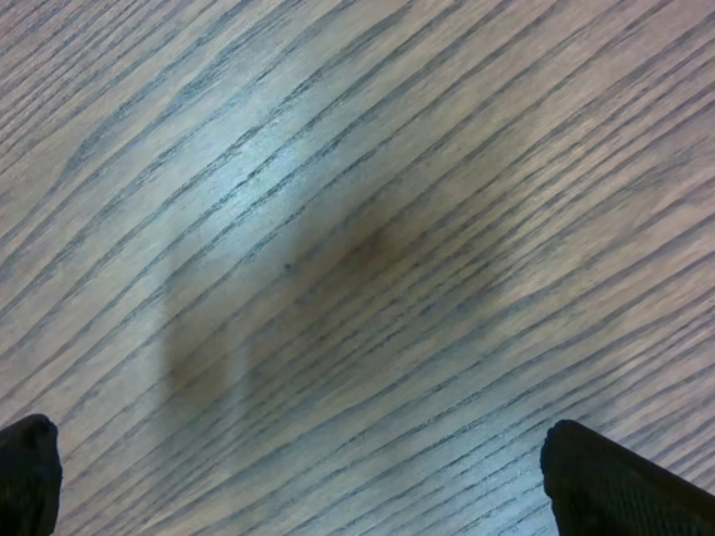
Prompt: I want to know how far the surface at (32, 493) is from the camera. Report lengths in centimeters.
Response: Its depth is about 7.9 centimeters.

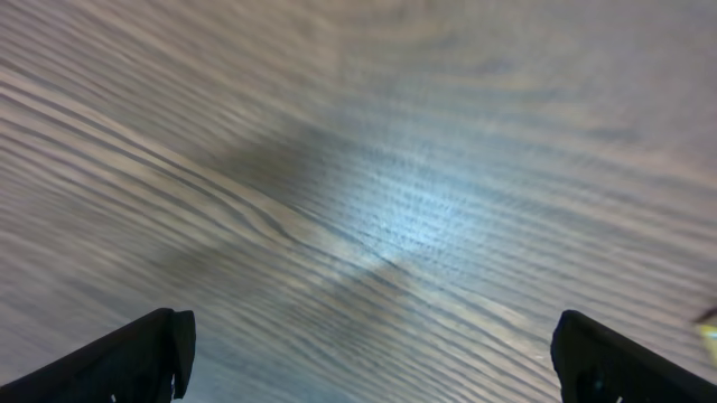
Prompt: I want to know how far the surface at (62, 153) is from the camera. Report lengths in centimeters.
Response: Its depth is about 16.8 centimeters.

